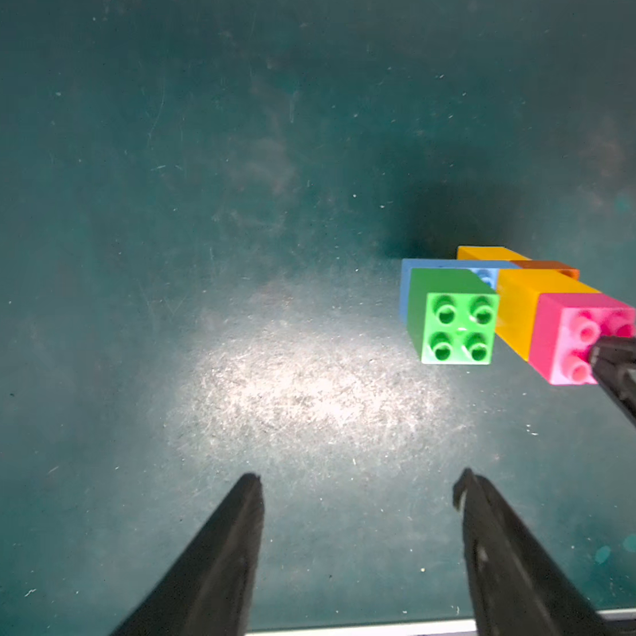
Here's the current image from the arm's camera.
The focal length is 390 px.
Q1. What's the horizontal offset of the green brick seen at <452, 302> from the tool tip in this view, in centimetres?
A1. About 3.9 centimetres right.

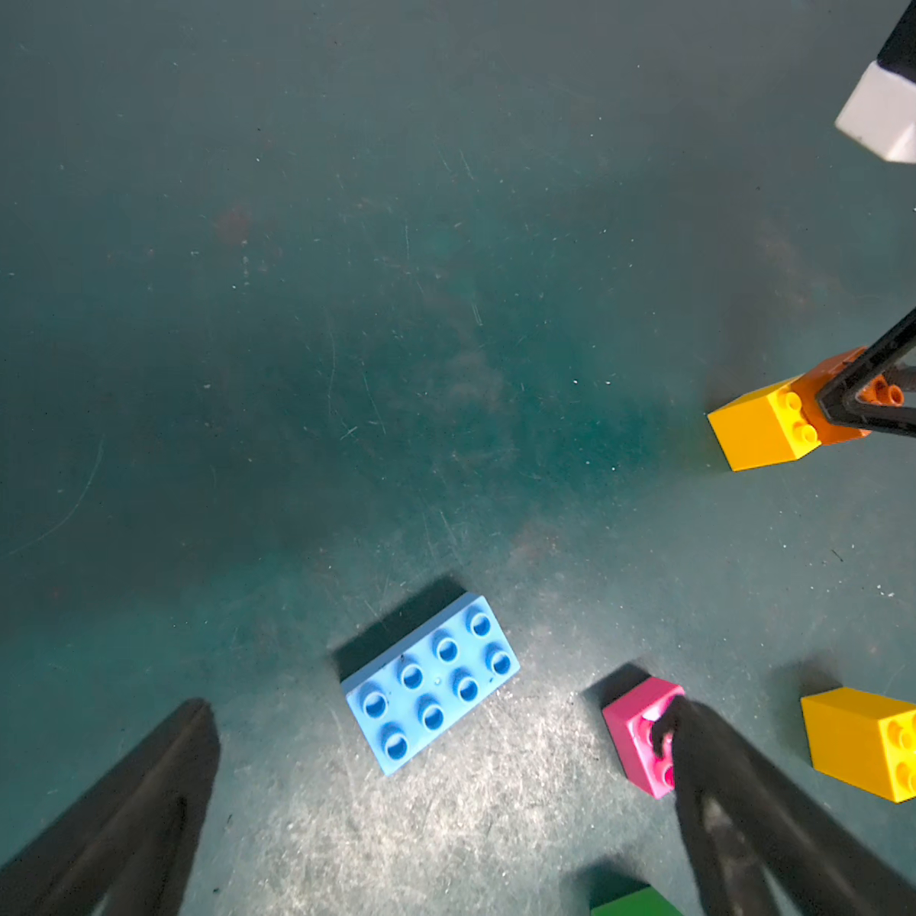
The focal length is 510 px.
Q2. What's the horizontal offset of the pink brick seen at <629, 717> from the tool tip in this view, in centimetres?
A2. About 7.8 centimetres right.

